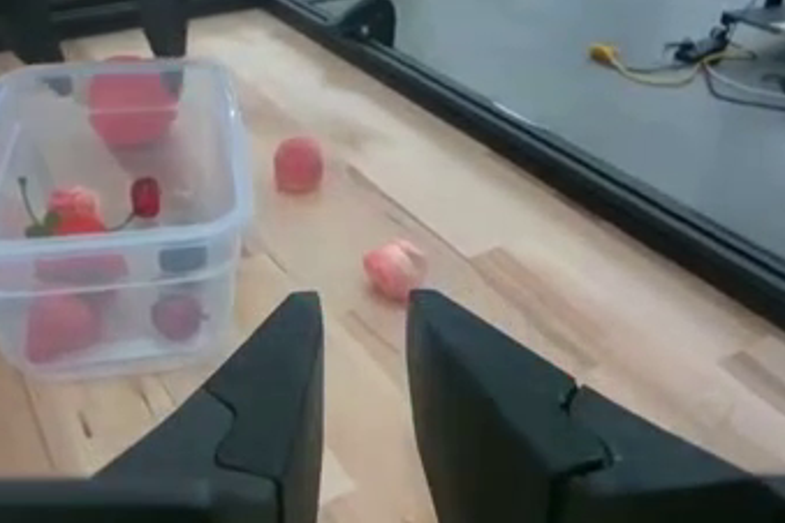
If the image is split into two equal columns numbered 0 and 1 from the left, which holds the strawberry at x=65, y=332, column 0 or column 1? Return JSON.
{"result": "column 0"}

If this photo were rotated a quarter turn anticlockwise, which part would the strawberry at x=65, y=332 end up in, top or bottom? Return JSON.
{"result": "bottom"}

